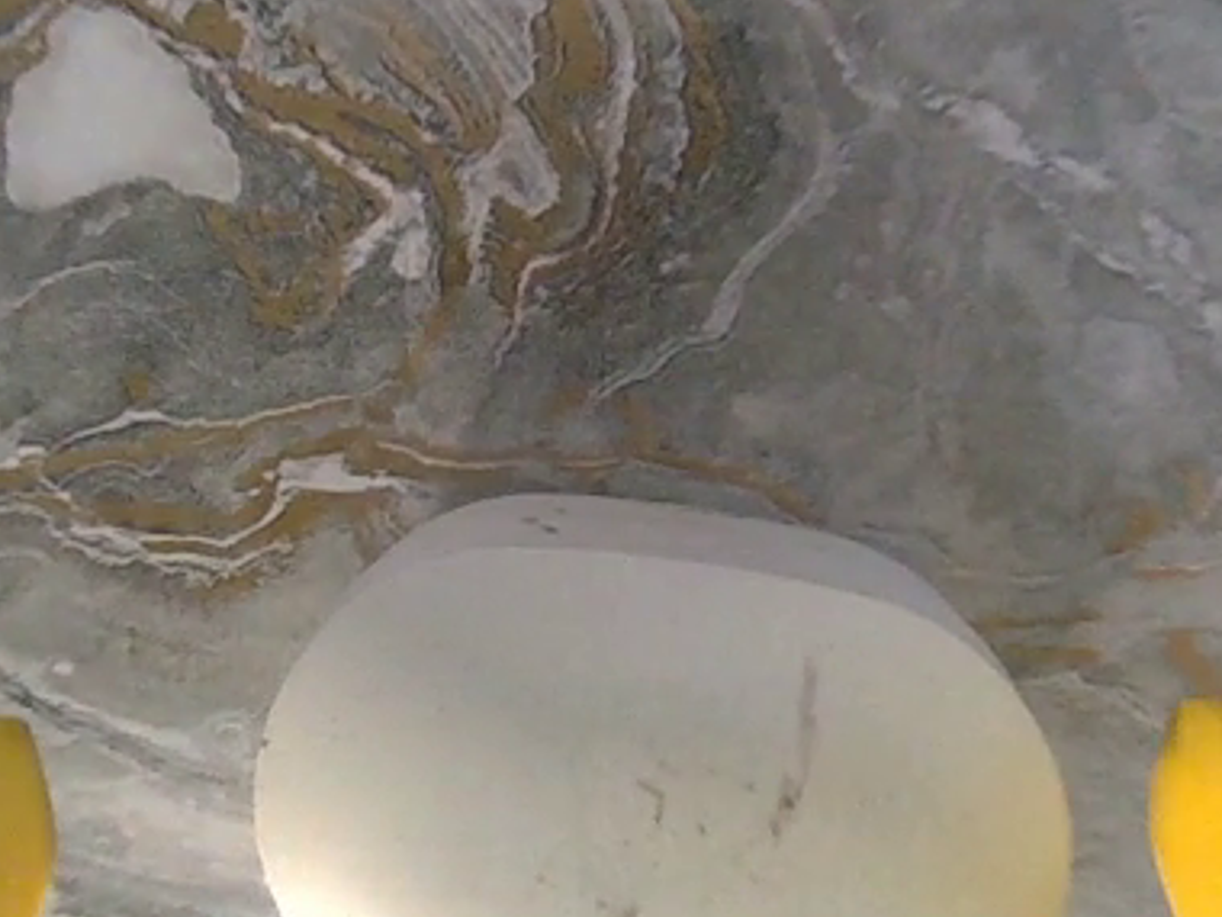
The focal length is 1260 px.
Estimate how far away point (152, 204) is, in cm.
11.2
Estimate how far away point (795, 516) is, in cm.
11.2
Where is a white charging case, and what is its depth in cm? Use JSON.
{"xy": [667, 812], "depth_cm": 8.8}
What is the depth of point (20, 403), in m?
0.115
